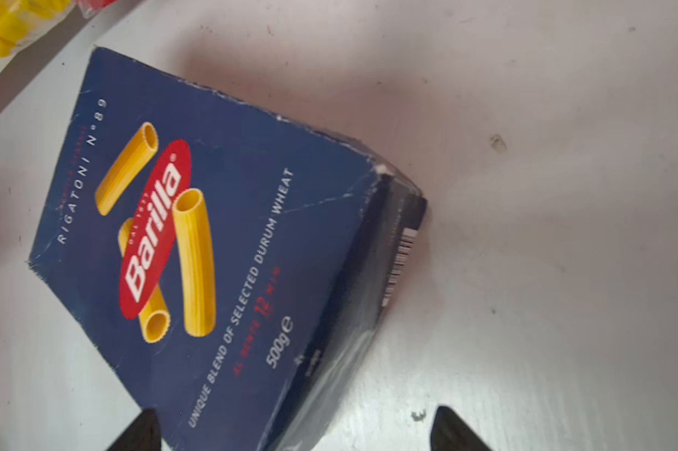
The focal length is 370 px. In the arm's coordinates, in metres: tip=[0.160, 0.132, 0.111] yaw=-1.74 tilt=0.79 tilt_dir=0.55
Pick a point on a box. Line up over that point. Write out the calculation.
Box: at (211, 261)
Going straight down, the gripper lands at: (400, 347)
Offset right in the picture ≈ -0.056 m
Offset up in the picture ≈ 0.039 m
Picture right, in the arm's axes = (cos(yaw), sin(yaw)) = (cos(-1.74), sin(-1.74)) = (-0.168, -0.986)
Picture up, in the arm's axes = (-sin(yaw), cos(yaw)) = (0.986, -0.168)
Move = offset right × picture right + offset up × picture up = -0.056 × (-0.168, -0.986) + 0.039 × (0.986, -0.168) = (0.048, 0.049) m
Target = tip + move = (0.160, 0.132) + (0.048, 0.049) = (0.208, 0.181) m
Length of the move = √(0.048² + 0.049²) = 0.069 m
Lined up before moving (within 0.02 m)? 0.069 ≥ 0.02, so no
